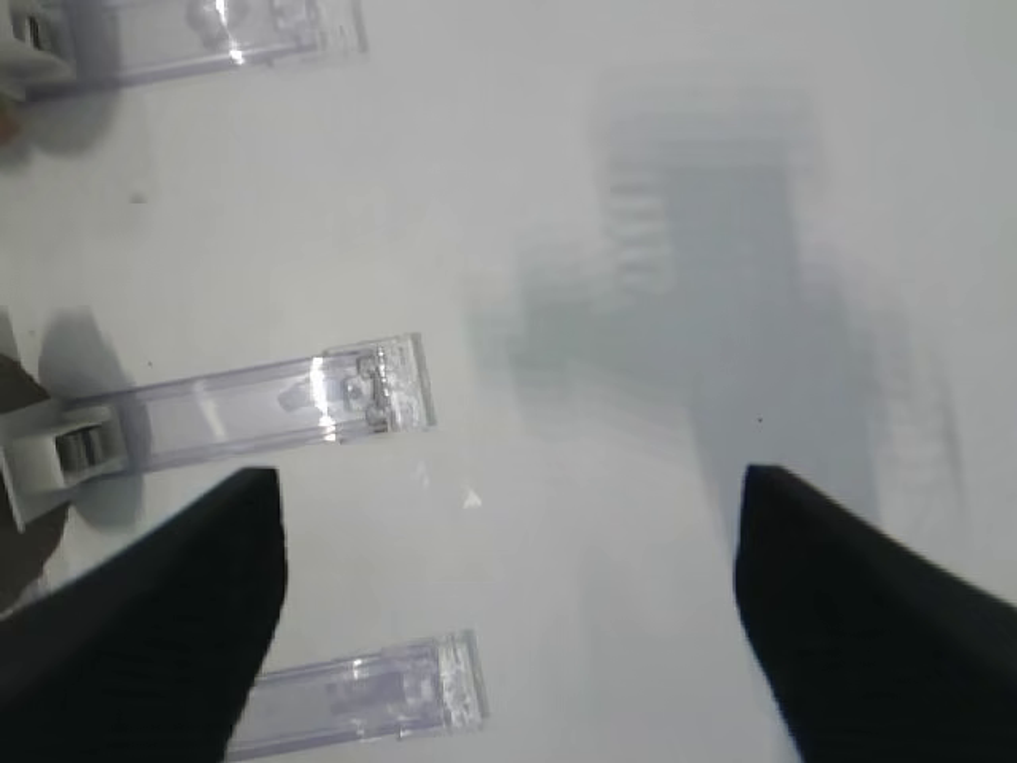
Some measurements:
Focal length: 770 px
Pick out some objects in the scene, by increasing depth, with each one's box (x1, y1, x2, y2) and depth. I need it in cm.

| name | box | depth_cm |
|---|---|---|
| dark brown round object | [0, 354, 68, 612] | 26.7 |
| clear plastic strip | [29, 0, 365, 100] | 29.3 |
| clear plastic strip | [68, 334, 434, 472] | 30.8 |
| clear plastic strip | [227, 631, 488, 761] | 32.1 |

